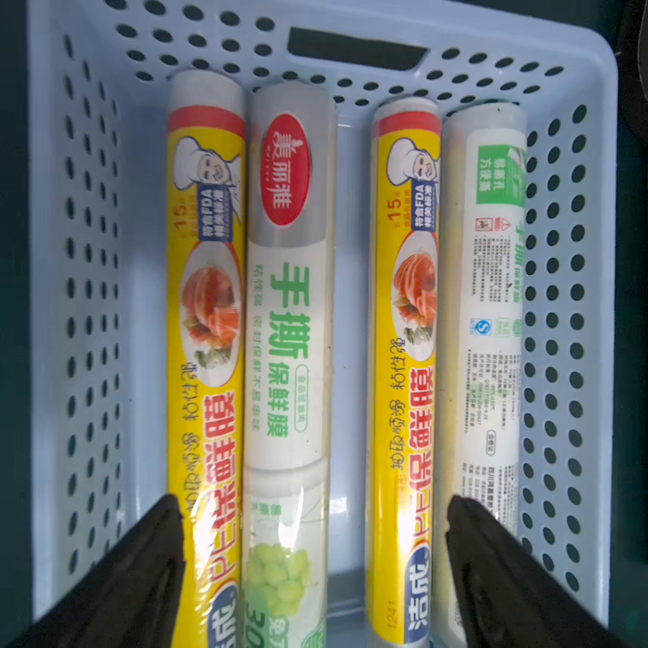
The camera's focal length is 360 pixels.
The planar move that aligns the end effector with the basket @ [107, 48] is 9.6cm left and 11.6cm up.
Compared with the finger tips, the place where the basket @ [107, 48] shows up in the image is higher.
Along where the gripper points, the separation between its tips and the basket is 13.5cm.
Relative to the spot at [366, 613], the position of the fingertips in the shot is higher.
